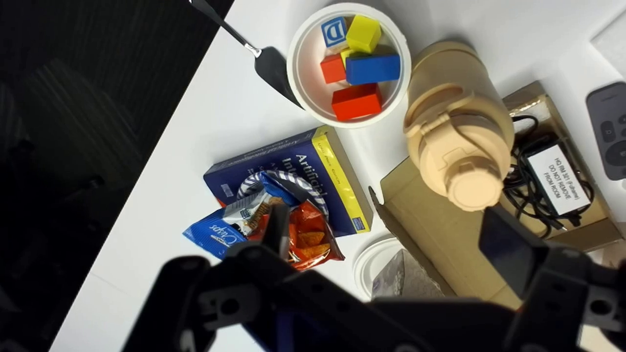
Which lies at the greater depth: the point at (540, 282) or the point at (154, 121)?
the point at (154, 121)
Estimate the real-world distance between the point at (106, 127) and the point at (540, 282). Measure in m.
about 1.85m
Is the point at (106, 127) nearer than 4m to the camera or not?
yes
